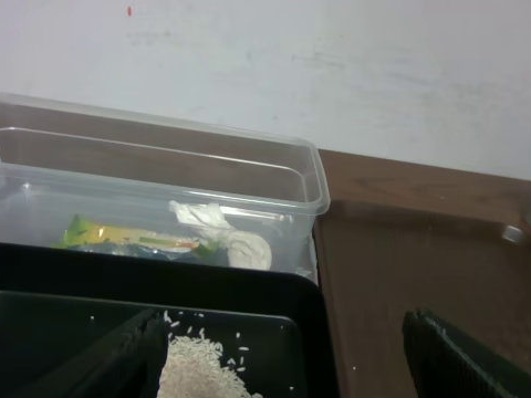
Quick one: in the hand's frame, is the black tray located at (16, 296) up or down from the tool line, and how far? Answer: Down: 4.4 inches
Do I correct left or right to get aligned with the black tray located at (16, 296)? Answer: Left
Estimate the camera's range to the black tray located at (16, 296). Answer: About 10.6 inches
